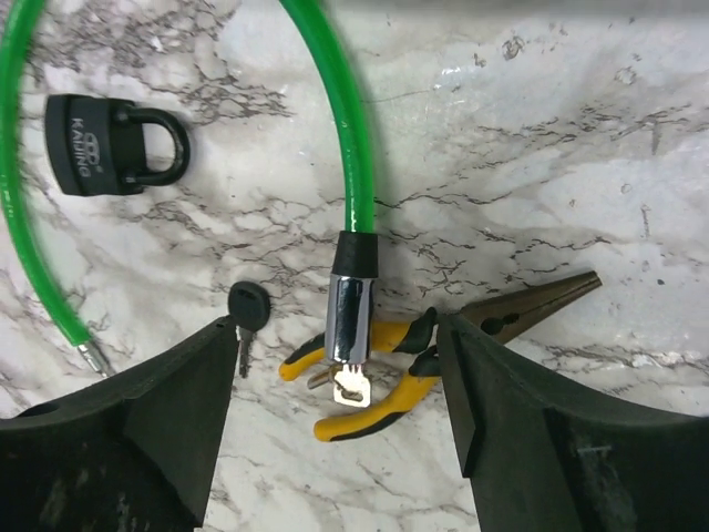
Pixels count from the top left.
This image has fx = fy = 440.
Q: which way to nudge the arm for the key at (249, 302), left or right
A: left
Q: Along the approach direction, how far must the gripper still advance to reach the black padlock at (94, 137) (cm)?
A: 12.4 centimeters
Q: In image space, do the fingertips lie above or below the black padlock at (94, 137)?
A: below
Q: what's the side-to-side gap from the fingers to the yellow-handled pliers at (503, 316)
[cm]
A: 6.7 centimeters right
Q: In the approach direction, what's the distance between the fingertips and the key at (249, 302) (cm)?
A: 6.2 centimeters
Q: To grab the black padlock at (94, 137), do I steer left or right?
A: left
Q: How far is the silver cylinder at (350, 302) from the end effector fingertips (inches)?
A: 1.5 inches
